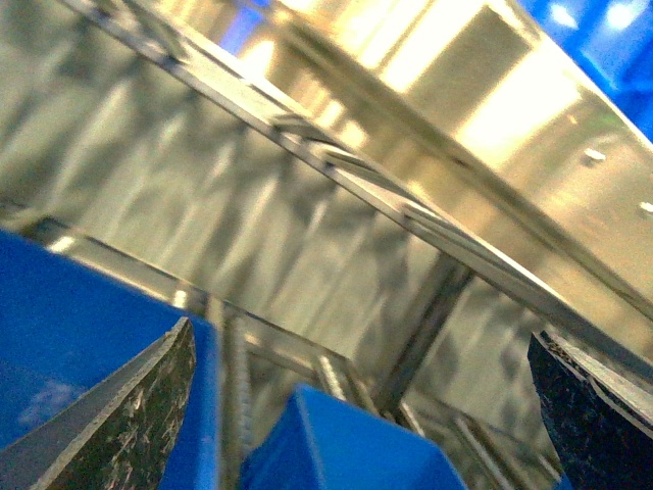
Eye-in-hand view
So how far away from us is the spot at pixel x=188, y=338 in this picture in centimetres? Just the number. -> 9.5
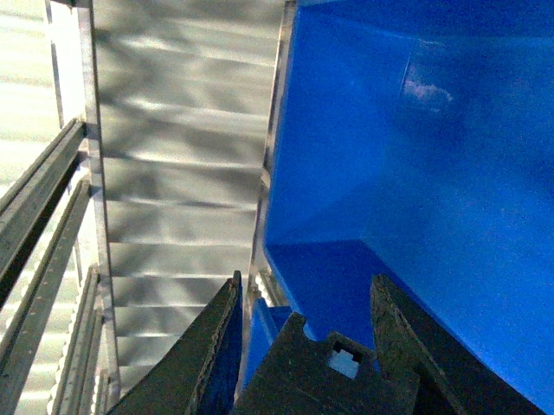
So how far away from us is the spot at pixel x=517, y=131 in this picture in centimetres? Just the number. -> 28.8
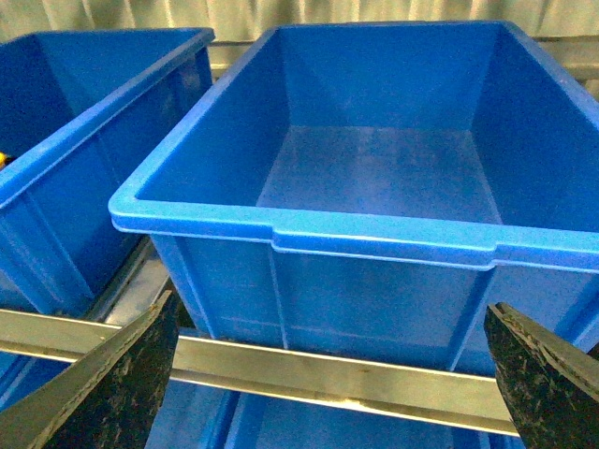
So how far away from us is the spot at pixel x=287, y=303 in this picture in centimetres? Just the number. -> 27.2
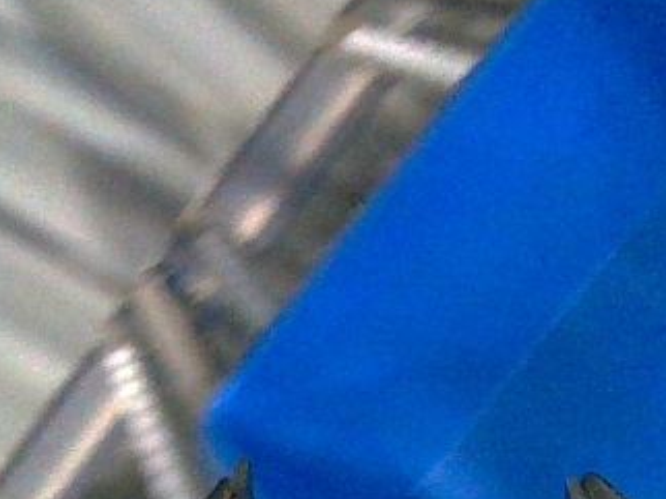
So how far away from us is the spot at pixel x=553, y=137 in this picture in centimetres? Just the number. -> 49.9
